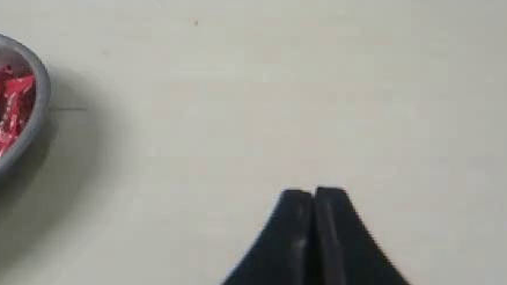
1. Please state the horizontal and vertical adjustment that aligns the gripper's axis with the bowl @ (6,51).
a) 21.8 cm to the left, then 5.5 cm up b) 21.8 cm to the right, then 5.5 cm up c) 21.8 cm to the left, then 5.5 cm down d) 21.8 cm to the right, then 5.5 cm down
c
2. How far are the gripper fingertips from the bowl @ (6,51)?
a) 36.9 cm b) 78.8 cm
a
